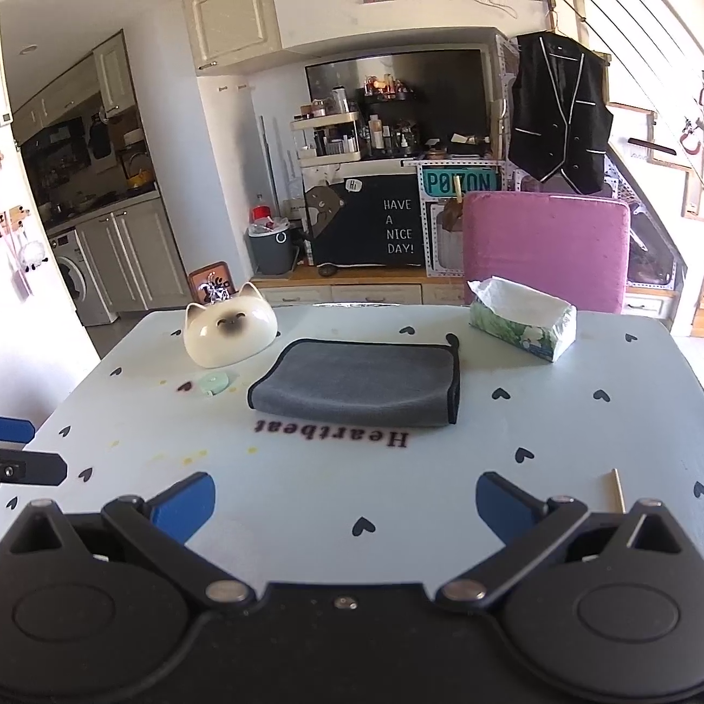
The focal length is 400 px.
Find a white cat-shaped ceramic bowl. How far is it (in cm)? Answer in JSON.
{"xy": [224, 333], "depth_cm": 67.3}
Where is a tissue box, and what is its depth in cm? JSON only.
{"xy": [528, 319], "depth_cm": 57.6}
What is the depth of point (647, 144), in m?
1.197
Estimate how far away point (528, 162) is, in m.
1.444
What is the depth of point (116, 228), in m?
2.214
